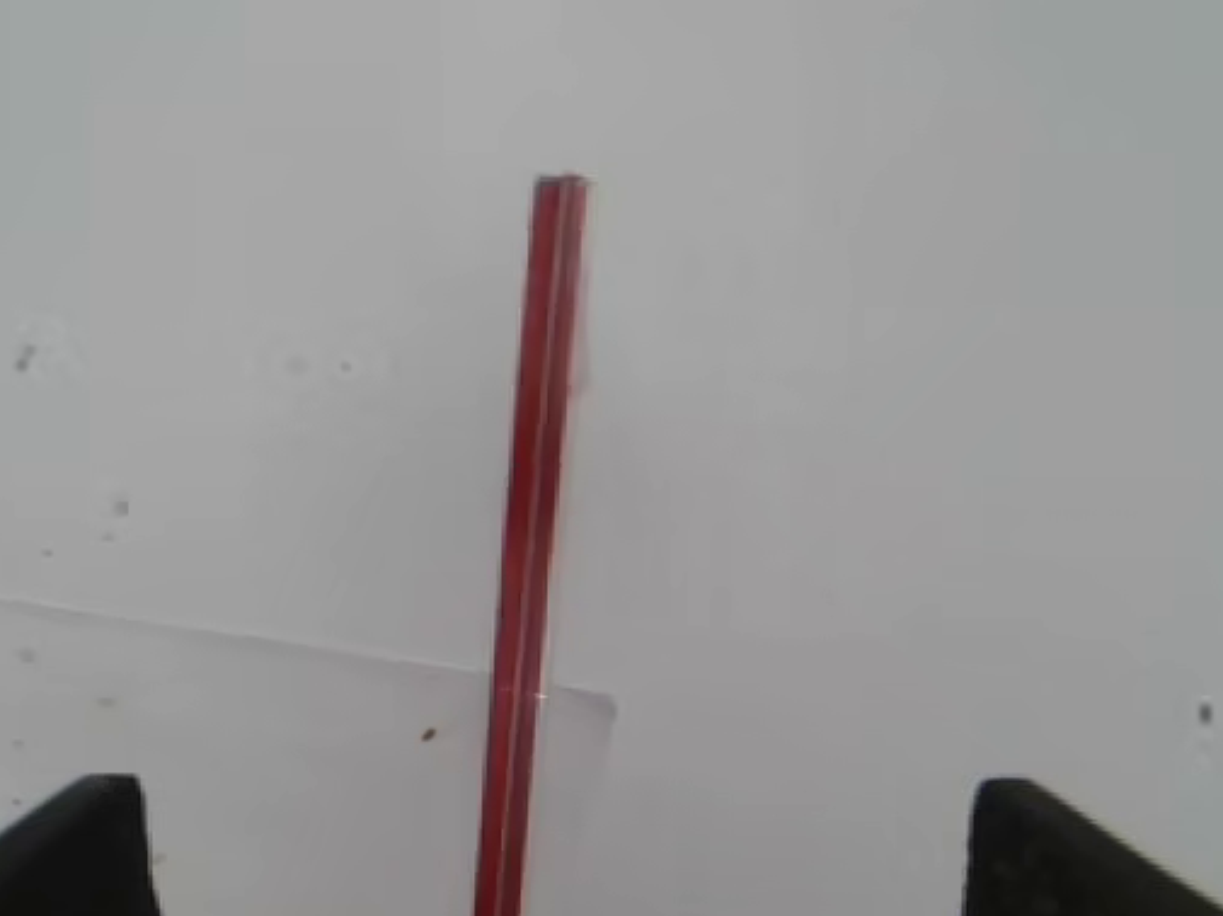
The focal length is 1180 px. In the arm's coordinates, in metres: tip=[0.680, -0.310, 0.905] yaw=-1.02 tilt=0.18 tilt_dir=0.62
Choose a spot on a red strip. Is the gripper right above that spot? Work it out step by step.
Red strip: pixel (526, 655)
Spot straight below the gripper: (563, 572)
Error right in the image ≈ -0.007 m
Error up in the image ≈ -0.018 m
Image right, in the arm's axes = (cos(yaw), sin(yaw)) = (cos(-1.02), sin(-1.02)) = (0.523, -0.852)
Image up, in the arm's axes = (-sin(yaw), cos(yaw)) = (0.852, 0.523)
Move = error right * image right + error up * image up = -0.007 * (0.523, -0.852) + (-0.018) * (0.852, 0.523) = (-0.019, -0.003) m
Target = tip + move = (0.680, -0.310) + (-0.019, -0.003) = (0.661, -0.313) m
Length of the move = sqrt((-0.019)^2 + (-0.003)^2) = 0.019 m
Lined up (within 0.02 m)? 0.019 < 0.02, so yes
